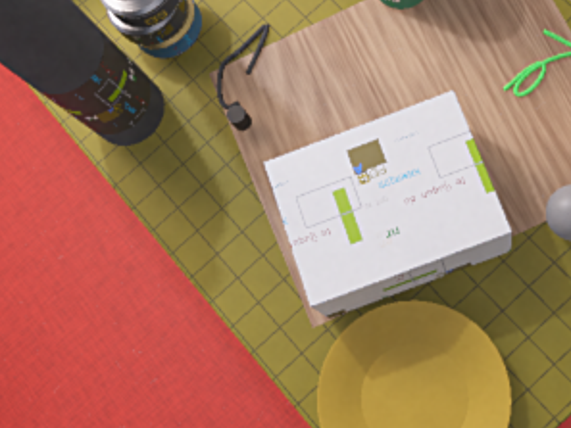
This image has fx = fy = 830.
Looking through the camera, the box @ (389, 206) is about 78.8 cm away.
The distance between the lens and point (425, 242) is 77.0 cm.
The distance between the lens and point (329, 244) is 79.3 cm.
Point (485, 189) is at a depth of 76.8 cm.
From the box @ (389, 206) to point (425, 242) it is 5.1 cm.
